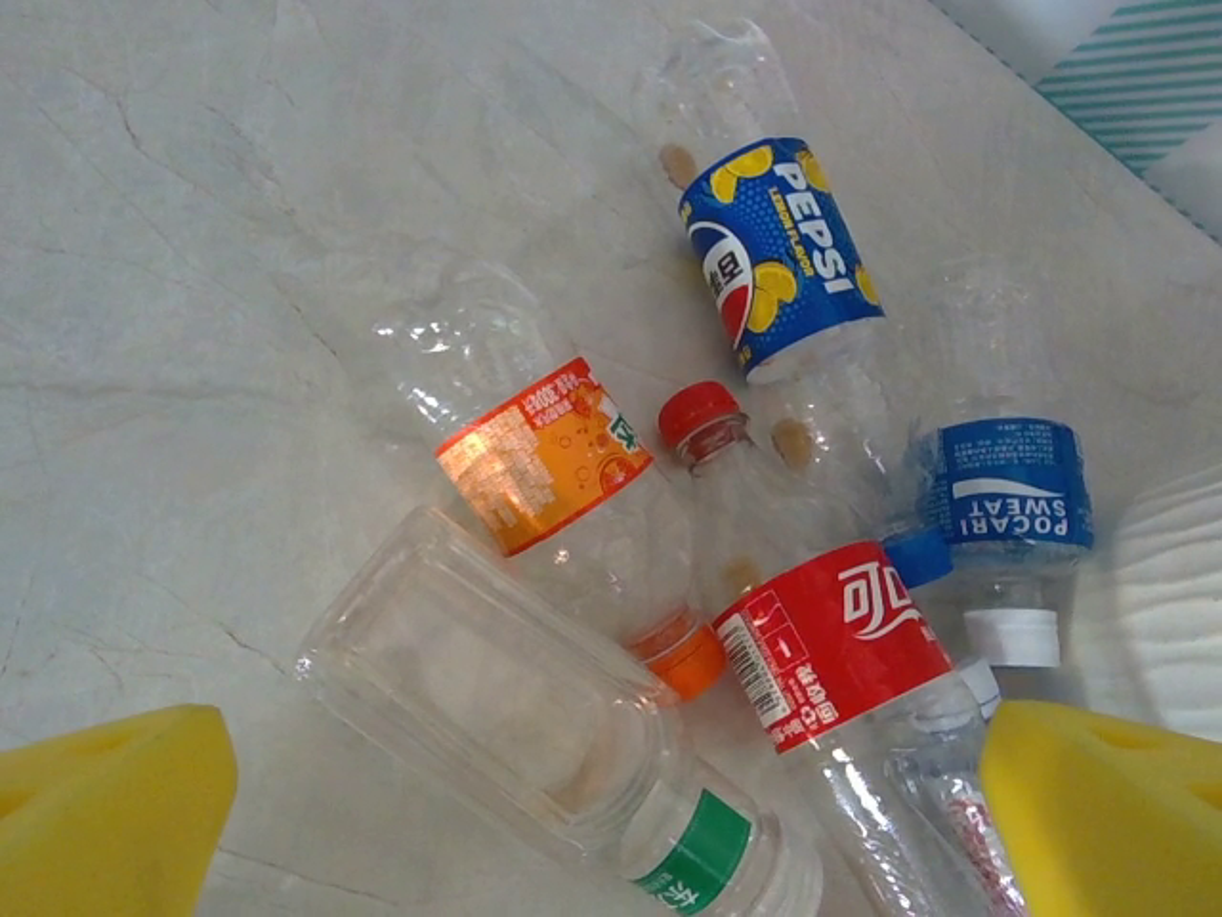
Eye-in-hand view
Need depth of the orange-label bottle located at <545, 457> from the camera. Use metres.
0.22 m.
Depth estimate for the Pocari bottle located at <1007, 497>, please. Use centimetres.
26 cm.
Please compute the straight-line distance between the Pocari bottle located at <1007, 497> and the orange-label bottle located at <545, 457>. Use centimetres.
17 cm.
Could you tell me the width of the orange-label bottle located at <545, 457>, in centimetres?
5 cm.
